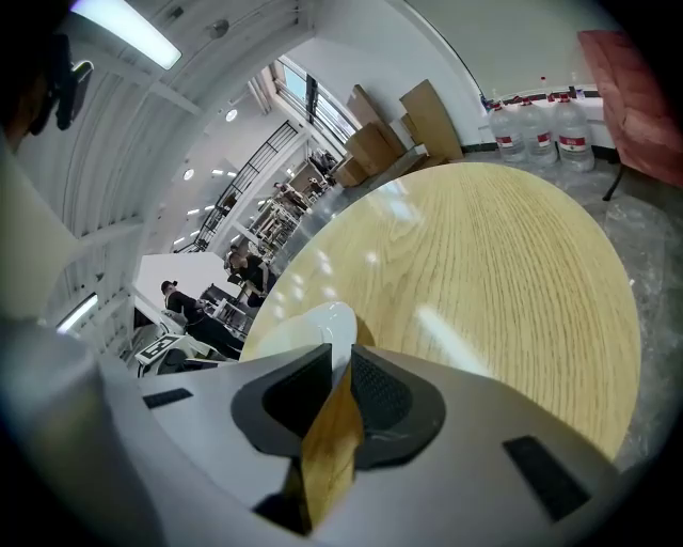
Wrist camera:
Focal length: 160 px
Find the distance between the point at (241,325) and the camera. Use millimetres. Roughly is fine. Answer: 2580 mm.
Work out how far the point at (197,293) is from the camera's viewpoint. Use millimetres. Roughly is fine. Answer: 3344 mm.
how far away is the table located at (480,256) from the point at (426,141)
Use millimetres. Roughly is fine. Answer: 2529 mm.
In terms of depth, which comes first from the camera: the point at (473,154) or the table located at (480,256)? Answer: The table located at (480,256).
